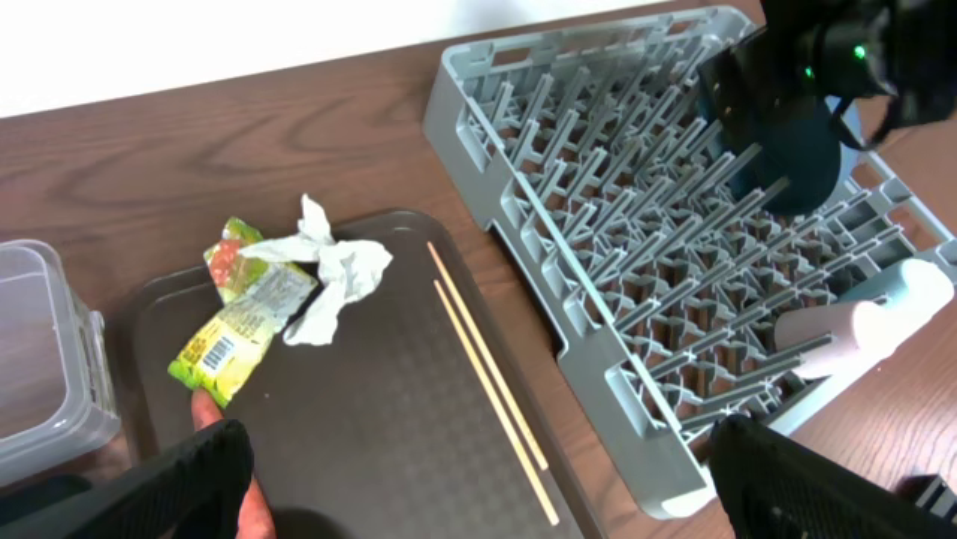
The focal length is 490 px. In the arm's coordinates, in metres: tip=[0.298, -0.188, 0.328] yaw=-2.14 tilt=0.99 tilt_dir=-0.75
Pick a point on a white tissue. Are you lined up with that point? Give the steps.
White tissue: at (353, 261)
Where the gripper would land if it went straight down: (364, 516)
Error right in the picture ≈ -0.036 m
Error up in the picture ≈ 0.182 m
Picture right, in the arm's axes = (cos(yaw), sin(yaw)) = (cos(-2.14), sin(-2.14)) = (-0.539, -0.842)
Picture up, in the arm's axes = (-sin(yaw), cos(yaw)) = (0.842, -0.539)
Move = error right × picture right + error up × picture up = -0.036 × (-0.539, -0.842) + 0.182 × (0.842, -0.539) = (0.173, -0.068) m
Goal = tip + move = (0.298, -0.188) + (0.173, -0.068) = (0.471, -0.256) m
Distance to move = √(0.173² + (-0.068)²) = 0.186 m
Lined up (within 0.02 m)? 0.186 ≥ 0.02, so no
